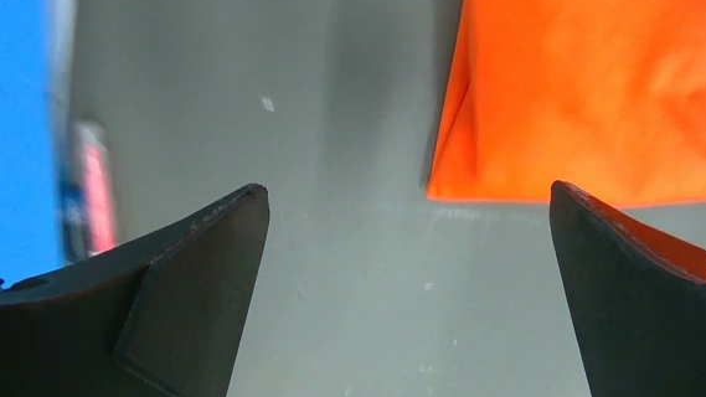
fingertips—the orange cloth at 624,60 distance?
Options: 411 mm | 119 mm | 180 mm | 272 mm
119 mm
